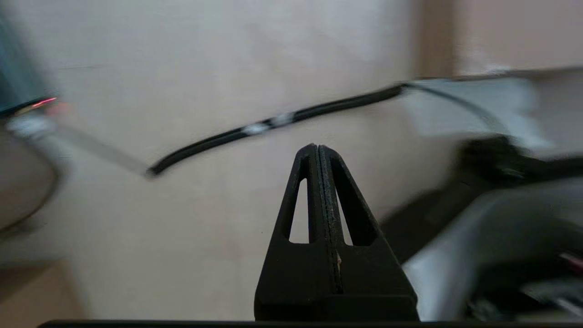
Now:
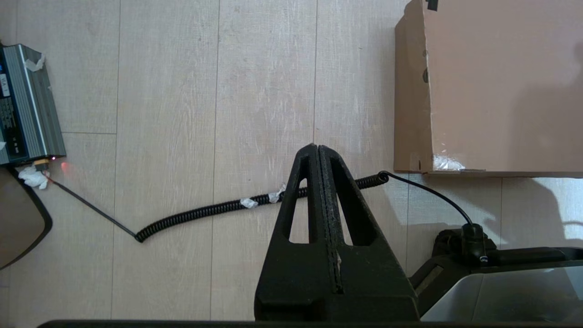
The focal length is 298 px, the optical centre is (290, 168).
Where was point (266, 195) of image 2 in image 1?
[275, 117]
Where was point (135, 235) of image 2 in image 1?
[151, 169]
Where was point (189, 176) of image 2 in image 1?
[193, 105]
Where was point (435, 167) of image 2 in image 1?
[464, 72]
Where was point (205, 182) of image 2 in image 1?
[210, 109]
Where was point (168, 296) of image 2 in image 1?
[194, 222]
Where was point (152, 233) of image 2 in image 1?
[166, 166]
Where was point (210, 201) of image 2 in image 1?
[218, 129]
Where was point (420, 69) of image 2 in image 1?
out of view
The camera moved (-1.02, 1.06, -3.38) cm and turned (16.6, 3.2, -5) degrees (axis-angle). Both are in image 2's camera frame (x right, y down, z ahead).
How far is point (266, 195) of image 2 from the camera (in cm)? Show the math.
In image 1: (275, 117)
Lens distortion: small
Without the rotation = (275, 117) rotated by (-16.6, -3.2, 5) degrees = (259, 202)
Shift in x = 259 - 266 = -7 px, too small to triangulate
Depth ≈ 60.3 cm
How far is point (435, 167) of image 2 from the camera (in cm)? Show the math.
In image 1: (464, 72)
Lens distortion: small
Without the rotation = (464, 72) rotated by (-16.6, -3.2, 5) degrees = (439, 176)
Shift in y = 176 - 167 = 9 px, too small to triangulate
Depth ≈ 46.7 cm
